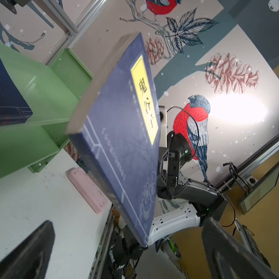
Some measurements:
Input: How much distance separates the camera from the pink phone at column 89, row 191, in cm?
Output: ~66.1 cm
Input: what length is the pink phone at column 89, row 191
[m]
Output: ~0.210 m
